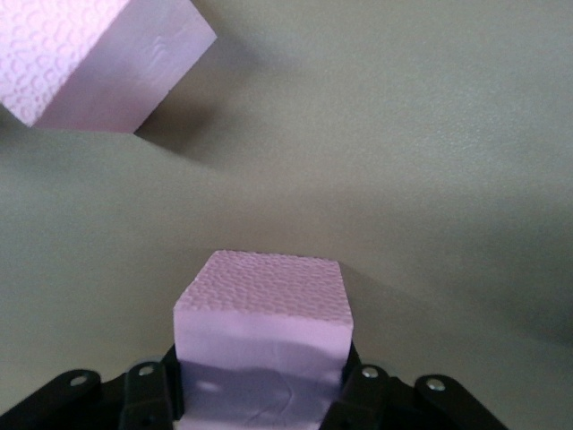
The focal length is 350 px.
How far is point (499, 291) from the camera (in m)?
0.169
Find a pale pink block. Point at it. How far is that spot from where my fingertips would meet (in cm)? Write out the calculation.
Where the fingertips would meet: pixel (267, 350), depth ~ 16.4 cm
Pale pink block: pixel (263, 320), depth ~ 11.2 cm
Forward = object depth - fingertip depth = 11.2 - 16.4 = -5.2 cm
Right of the fingertips ~ 0.2 cm
Down from the fingertips ~ -2.9 cm
Straight-line distance = sqrt(forward**2 + right**2 + down**2) = sqrt((-5.2)**2 + 0.2**2 + (-2.9)**2) = 6.0 cm
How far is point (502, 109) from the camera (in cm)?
15.0
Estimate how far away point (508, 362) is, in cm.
17.7
